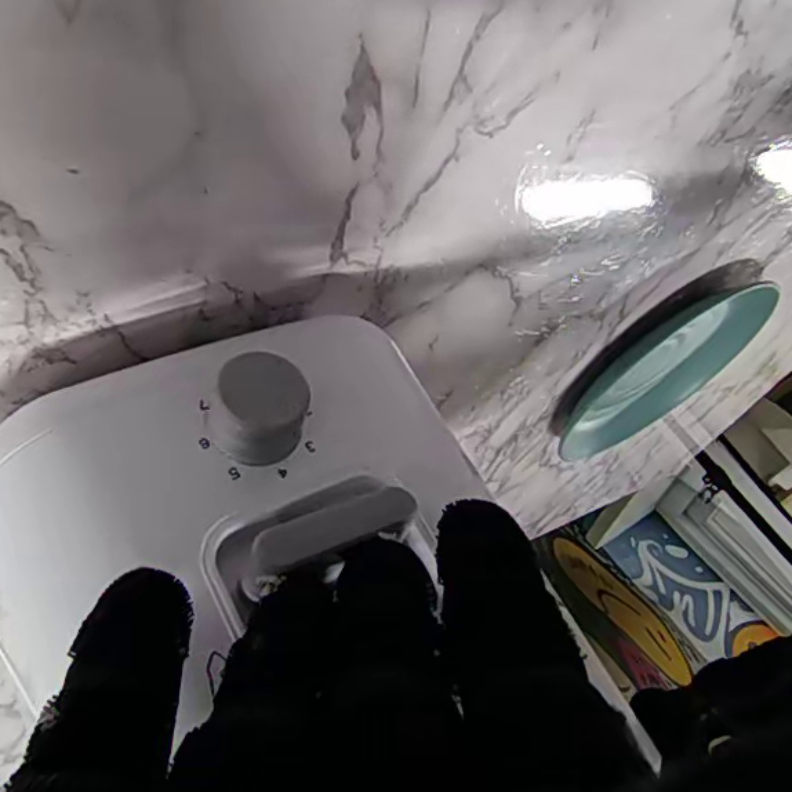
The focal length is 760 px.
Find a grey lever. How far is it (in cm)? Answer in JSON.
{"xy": [327, 526], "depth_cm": 18.4}
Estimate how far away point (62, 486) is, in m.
0.18
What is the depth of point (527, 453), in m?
0.56
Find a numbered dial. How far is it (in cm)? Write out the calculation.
Pixel: (261, 406)
Endpoints: (249, 466), (271, 353)
Apparent size = sqrt((271 - 249)^2 + (466 - 353)^2) = 115 px
Physical size ≈ 3.0 cm
Depth = focal length * physical size / apparent size = 760 * 3.0 / 115 = 19.8 cm
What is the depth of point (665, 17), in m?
0.24
